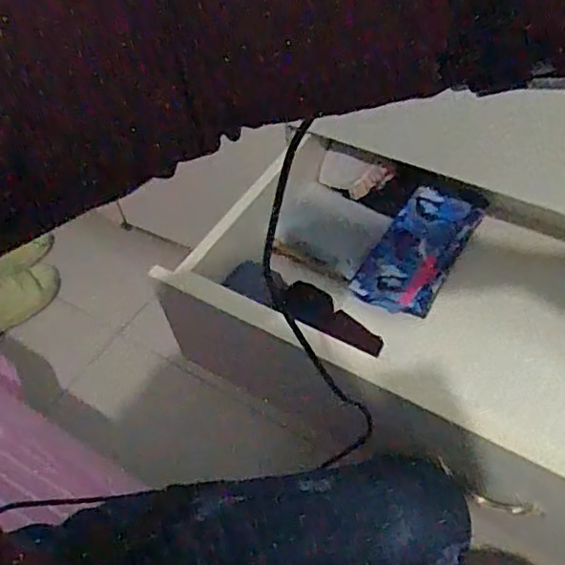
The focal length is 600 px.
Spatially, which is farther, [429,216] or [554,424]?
[429,216]

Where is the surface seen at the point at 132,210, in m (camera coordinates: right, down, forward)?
(-0.353, -0.169, 1.413)

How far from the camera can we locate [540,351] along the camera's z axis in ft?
2.66

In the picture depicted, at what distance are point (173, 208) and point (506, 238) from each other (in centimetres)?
79.3

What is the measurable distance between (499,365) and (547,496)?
279 mm

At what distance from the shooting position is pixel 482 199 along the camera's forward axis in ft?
2.97

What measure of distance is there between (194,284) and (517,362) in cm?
44.2

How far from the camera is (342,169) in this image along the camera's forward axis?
934 millimetres

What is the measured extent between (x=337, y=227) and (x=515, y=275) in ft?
0.90

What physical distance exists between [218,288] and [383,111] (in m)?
0.30

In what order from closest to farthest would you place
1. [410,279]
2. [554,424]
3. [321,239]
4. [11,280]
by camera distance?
[554,424], [410,279], [321,239], [11,280]

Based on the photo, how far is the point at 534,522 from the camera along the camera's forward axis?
0.95m

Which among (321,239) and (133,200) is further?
(133,200)

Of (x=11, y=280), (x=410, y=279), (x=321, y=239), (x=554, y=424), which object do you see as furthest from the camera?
(x=11, y=280)

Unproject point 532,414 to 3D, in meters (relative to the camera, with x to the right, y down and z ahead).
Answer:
(0.314, 0.166, 0.758)

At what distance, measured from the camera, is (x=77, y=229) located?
1.44 m

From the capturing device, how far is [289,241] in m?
0.94

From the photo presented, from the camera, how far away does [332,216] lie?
0.95 meters

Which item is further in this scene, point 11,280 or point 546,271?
point 11,280

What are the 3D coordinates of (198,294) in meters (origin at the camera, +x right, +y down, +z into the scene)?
(-0.101, 0.014, 0.731)

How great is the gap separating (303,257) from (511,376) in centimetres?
33.8

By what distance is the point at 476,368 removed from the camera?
31.74 inches

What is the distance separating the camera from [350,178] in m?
0.94
